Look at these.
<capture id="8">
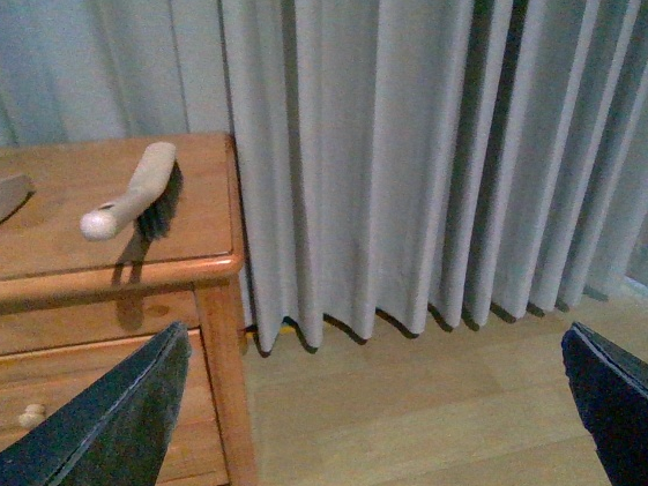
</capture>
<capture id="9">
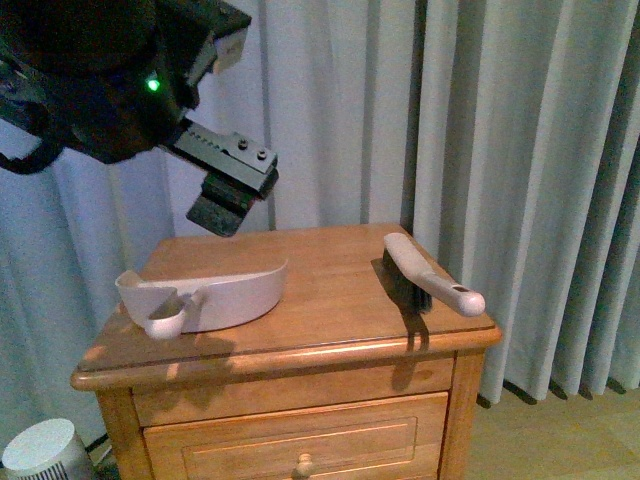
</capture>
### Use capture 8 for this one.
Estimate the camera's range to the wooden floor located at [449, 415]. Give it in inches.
34.4 inches

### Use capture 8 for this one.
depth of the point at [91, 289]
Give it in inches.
17.6 inches

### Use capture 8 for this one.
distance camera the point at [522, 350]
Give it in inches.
39.6 inches

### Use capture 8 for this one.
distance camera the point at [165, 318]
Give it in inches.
19.6 inches

